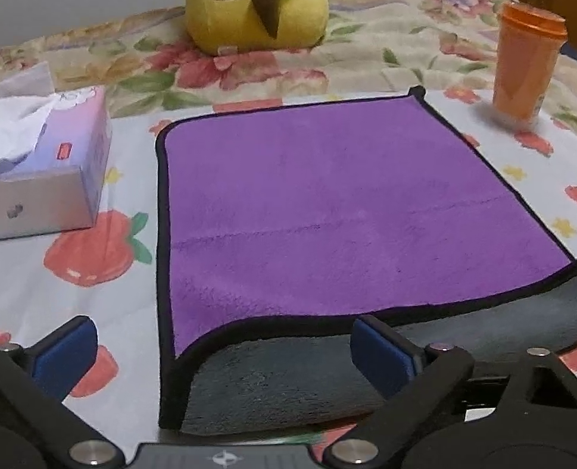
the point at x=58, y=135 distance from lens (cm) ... 29.0
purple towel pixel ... x=342, y=218
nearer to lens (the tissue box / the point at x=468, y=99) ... tissue box
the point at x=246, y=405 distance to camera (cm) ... 18.1
